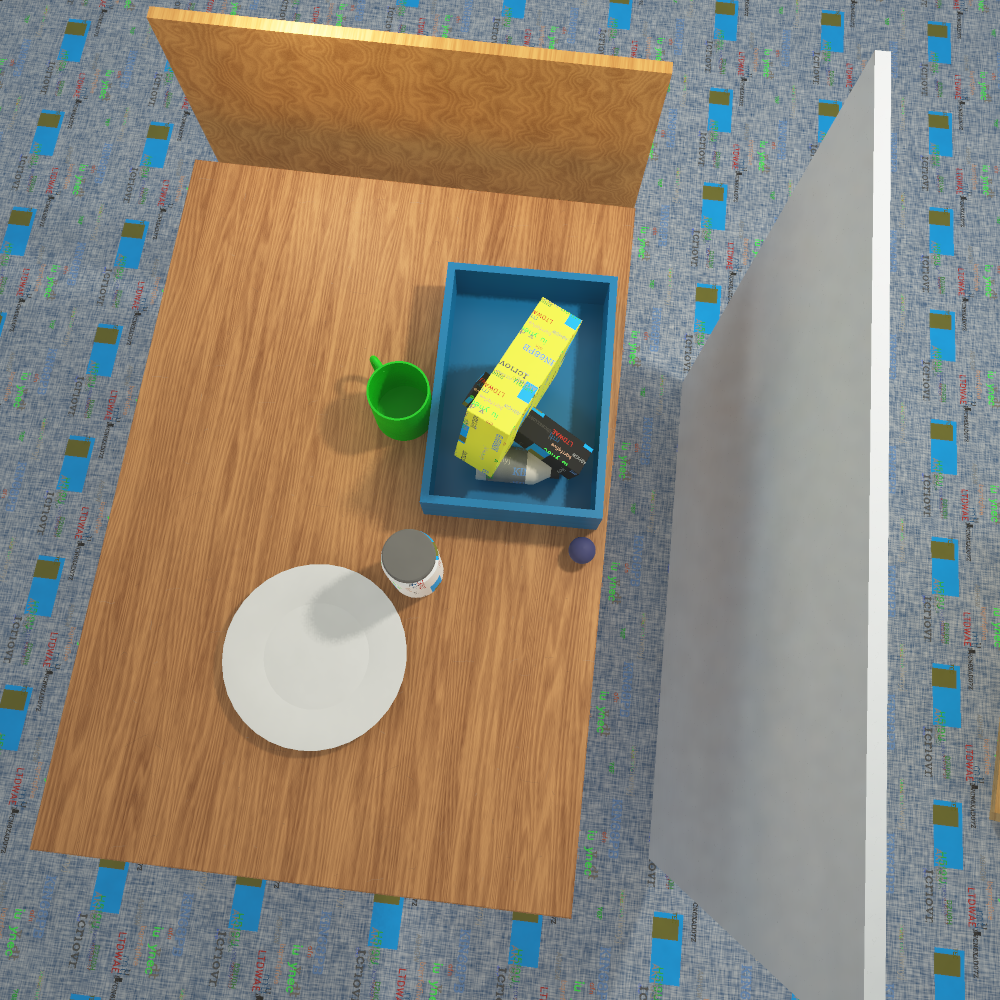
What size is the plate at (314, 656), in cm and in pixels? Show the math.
Real span ~ 26.1 cm
Opposite edges: (247, 724), (381, 590)
Apparent span = sqrt((381 - 247)**2 + (724 - 590)**2) = 190 px
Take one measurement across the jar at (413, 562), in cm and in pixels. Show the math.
Real span ~ 7.4 cm
Opposite edges: (384, 572), (438, 554)
Apparent span = sqrt((438 - 384)**2 + (572 - 554)**2) = 57 px
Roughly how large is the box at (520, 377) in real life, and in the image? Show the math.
Real span ~ 24.9 cm
Opposite edges: (467, 462), (563, 310)
Apparent span = sqrt((563 - 467)**2 + (462 - 310)**2) = 180 px
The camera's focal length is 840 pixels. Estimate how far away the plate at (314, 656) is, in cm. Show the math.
Distance = focal length * real span / apparent span = 840 * 26.1 / 190 = 115.4 cm
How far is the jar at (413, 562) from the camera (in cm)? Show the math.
Distance = focal length * real span / apparent span = 840 * 7.4 / 57 = 109.1 cm
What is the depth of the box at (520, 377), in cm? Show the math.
Distance = focal length * real span / apparent span = 840 * 24.9 / 180 = 116.2 cm
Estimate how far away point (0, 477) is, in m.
2.015
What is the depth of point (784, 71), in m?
2.318
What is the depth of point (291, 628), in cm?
121.4
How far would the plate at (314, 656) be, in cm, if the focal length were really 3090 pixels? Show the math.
Distance = focal length * real span / apparent span = 3090 * 26.1 / 190 = 424.5 cm
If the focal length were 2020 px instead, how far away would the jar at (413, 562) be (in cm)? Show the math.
Distance = focal length * real span / apparent span = 2020 * 7.4 / 57 = 262.2 cm
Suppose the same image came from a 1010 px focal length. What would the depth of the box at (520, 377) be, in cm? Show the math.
Distance = focal length * real span / apparent span = 1010 * 24.9 / 180 = 139.7 cm
